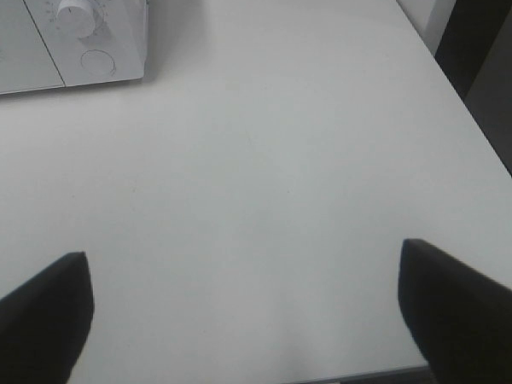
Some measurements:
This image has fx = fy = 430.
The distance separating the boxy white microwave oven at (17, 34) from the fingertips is 42 cm.
